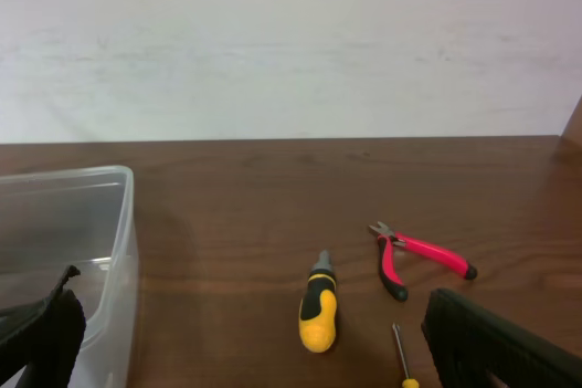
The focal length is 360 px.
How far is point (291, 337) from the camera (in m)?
0.281
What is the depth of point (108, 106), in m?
0.577
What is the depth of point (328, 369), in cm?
25.8
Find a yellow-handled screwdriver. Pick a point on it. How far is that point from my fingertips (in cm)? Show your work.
Where the fingertips would meet: pixel (250, 319), depth ≈ 9.5 cm
Yellow-handled screwdriver: pixel (318, 303), depth ≈ 27.3 cm
Ahead = object depth − fingertip depth = 27.3 − 9.5 = 17.8 cm
Right of the fingertips ≈ 5.2 cm
Down from the fingertips ≈ 5.3 cm
Straight-line distance = √(ahead² + right² + down²) = √(17.8² + 5.2² + 5.3²) = 19.3 cm
